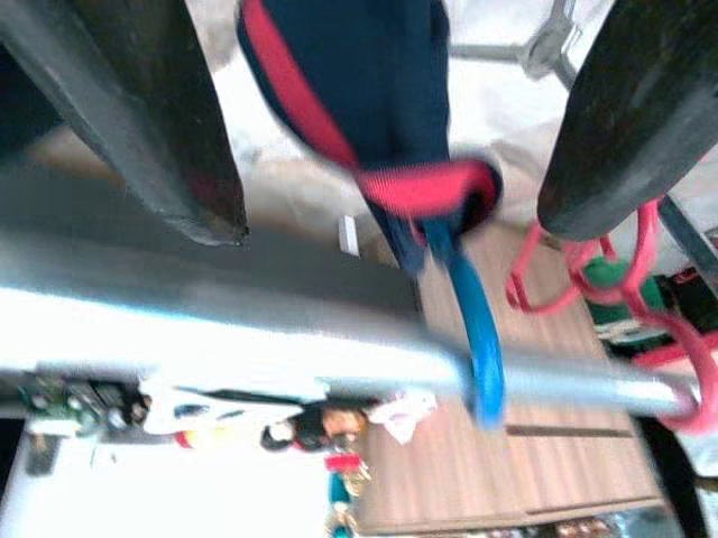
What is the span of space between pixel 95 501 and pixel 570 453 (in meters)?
1.096

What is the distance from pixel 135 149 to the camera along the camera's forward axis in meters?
0.066

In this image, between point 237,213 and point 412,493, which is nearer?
point 237,213

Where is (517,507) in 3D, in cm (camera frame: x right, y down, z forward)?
(32.0, 46.7, 90.1)

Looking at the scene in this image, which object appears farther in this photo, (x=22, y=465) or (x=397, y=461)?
(x=397, y=461)

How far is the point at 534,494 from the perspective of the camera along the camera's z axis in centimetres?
94.8

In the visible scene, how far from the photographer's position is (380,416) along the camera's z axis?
1.090m

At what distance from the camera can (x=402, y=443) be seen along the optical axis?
3.685 ft

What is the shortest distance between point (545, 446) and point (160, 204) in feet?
3.790

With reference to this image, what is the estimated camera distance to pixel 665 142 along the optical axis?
66 millimetres

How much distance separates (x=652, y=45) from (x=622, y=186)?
2.1 centimetres

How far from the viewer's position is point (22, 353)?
0.247 feet

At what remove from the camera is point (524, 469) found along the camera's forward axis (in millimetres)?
968

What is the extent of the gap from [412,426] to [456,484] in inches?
6.56

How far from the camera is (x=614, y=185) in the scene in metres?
0.074

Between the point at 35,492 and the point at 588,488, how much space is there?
48.32 inches

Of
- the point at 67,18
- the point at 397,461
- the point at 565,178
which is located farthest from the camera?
the point at 397,461

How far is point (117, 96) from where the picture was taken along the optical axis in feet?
0.210

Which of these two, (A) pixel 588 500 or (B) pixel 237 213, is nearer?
(B) pixel 237 213

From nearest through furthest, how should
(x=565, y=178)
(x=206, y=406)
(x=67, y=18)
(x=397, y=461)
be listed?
(x=67, y=18) → (x=565, y=178) → (x=206, y=406) → (x=397, y=461)

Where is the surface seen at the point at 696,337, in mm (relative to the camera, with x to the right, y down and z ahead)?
(156, 28, 206)

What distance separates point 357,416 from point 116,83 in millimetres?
1110

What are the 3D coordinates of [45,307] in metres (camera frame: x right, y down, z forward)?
(-0.054, 0.005, 0.075)
